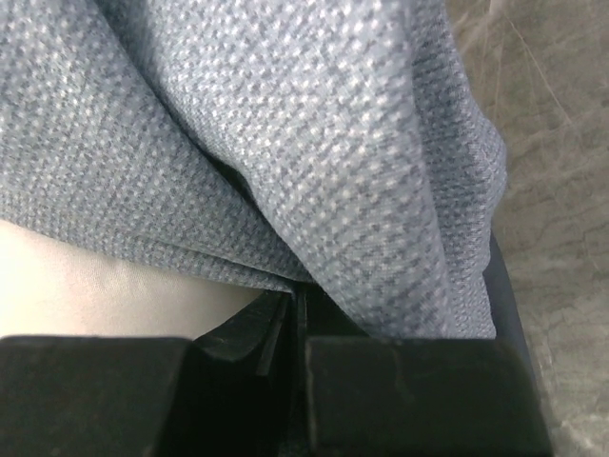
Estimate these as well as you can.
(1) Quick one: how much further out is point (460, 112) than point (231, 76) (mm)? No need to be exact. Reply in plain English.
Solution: Point (460, 112) is 24 mm farther back.
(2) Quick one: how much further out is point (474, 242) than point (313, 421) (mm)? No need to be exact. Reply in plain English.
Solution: Point (474, 242) is 82 mm farther back.
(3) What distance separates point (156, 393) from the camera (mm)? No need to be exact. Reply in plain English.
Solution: Its depth is about 31 mm.
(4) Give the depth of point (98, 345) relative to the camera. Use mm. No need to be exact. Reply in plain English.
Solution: Somewhere near 34 mm.
